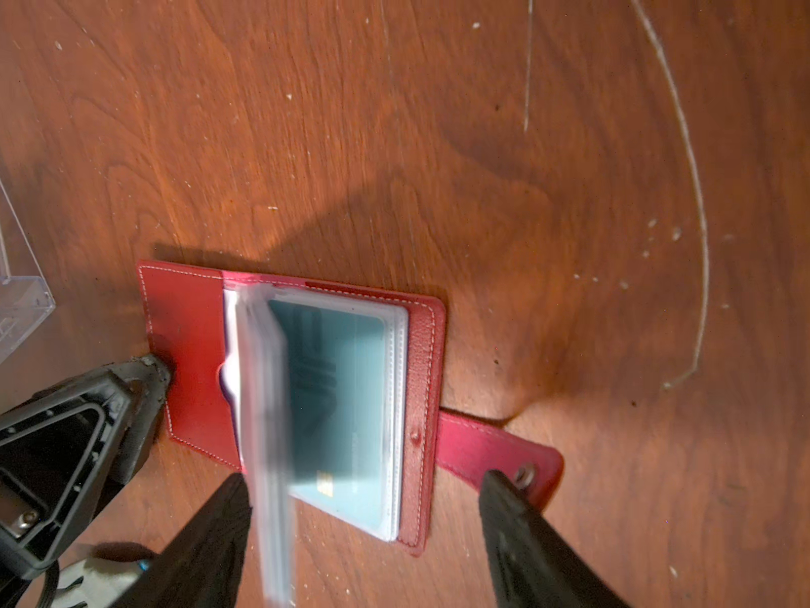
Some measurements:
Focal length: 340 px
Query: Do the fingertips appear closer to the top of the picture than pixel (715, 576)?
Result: Yes.
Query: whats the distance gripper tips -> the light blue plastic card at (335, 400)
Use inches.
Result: 2.1 inches in a straight line.
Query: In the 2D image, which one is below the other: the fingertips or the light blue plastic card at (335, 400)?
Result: The fingertips appear below the light blue plastic card at (335, 400) in the 2D image.
